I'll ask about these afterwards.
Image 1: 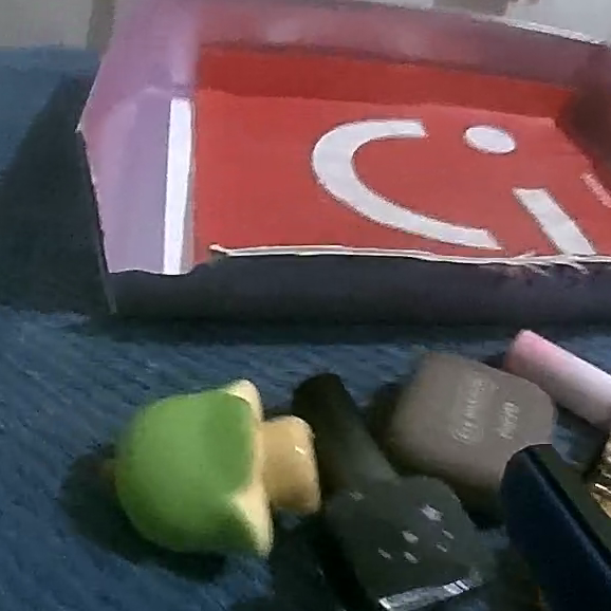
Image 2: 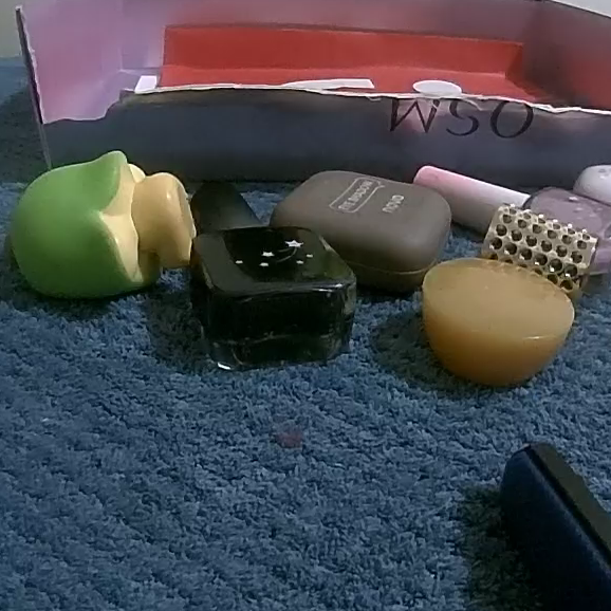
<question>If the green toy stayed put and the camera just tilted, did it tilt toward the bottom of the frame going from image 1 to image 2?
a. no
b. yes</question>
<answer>b</answer>
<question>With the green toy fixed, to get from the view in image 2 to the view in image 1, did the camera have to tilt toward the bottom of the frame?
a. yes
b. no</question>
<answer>b</answer>
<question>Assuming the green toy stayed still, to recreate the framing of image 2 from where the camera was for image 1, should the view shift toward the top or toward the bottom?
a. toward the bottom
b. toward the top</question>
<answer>a</answer>
